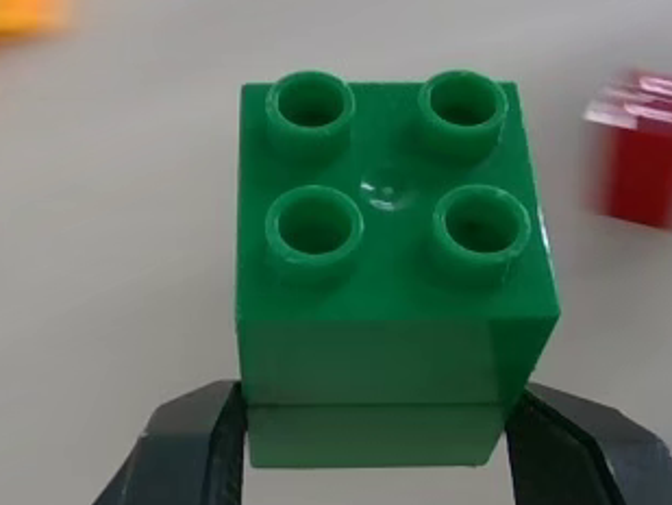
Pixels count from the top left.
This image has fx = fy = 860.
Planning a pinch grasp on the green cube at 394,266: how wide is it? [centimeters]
About 3.2 centimeters
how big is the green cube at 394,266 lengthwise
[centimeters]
About 4.6 centimeters
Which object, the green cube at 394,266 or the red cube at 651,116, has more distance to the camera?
The red cube
